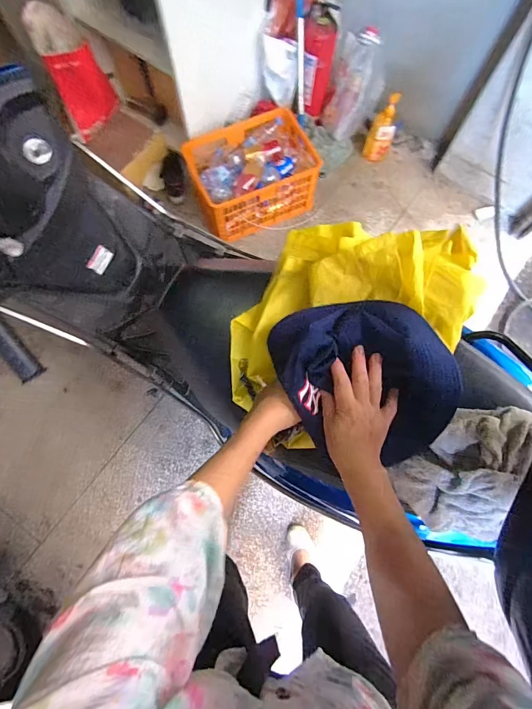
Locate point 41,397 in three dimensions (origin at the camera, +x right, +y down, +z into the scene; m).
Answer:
(-0.832, 0.159, 1.316)

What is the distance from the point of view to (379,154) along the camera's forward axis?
4.863 feet

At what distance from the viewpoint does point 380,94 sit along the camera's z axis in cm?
143.4

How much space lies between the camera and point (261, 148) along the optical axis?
1360mm

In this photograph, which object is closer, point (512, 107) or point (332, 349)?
point (332, 349)

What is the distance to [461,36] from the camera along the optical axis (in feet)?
4.11

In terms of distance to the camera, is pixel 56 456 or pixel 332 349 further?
pixel 56 456

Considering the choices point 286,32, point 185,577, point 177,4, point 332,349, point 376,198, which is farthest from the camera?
point 376,198

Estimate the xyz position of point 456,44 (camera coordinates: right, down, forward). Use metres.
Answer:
(0.686, -1.115, 1.276)

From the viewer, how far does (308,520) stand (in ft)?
3.89

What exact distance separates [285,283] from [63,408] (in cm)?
111.4

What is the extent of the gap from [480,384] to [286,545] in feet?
2.86

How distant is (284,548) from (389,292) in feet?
3.18

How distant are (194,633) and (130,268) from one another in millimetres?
994

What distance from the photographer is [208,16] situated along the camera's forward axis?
1.12 meters

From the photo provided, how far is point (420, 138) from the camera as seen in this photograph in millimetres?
1547

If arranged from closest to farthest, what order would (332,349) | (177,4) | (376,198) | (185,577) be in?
1. (185,577)
2. (332,349)
3. (177,4)
4. (376,198)

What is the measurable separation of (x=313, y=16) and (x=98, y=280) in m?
1.17

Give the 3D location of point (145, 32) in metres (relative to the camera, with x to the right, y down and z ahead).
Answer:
(-0.423, -1.134, 1.250)

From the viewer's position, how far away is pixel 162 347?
1084mm

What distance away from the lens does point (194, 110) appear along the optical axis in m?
1.28

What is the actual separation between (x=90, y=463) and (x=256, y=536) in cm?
63.0
